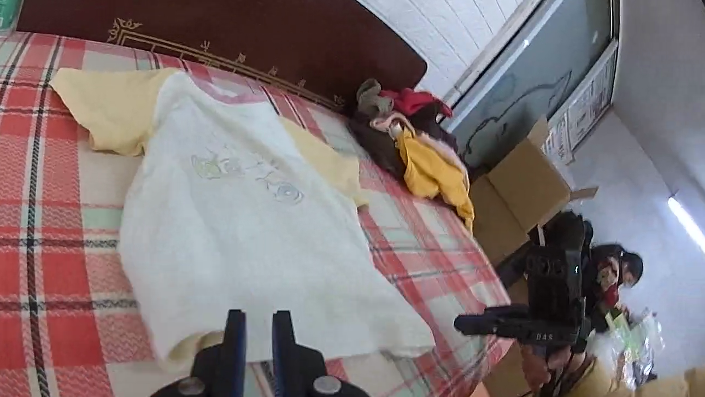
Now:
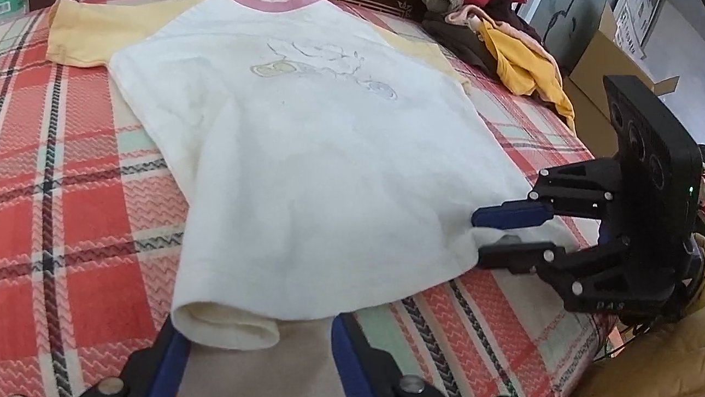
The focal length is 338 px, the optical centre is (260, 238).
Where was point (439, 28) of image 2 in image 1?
[363, 130]
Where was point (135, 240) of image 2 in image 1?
[93, 300]
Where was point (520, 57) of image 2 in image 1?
[429, 166]
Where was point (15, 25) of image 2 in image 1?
[3, 49]
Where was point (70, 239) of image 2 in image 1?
[48, 290]
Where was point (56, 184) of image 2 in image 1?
[36, 242]
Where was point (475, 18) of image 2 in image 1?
[398, 126]
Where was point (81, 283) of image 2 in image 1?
[57, 324]
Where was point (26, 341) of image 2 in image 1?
[17, 357]
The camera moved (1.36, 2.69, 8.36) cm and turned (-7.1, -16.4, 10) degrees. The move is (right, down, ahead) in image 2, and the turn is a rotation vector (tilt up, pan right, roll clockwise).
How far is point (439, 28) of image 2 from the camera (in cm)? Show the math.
Same point in image 1: (363, 130)
Lens distortion: too large to triangulate
Depth ≈ 44.3 cm
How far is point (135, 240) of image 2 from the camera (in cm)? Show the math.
Same point in image 1: (93, 300)
Lens distortion: too large to triangulate
Depth ≈ 14.4 cm
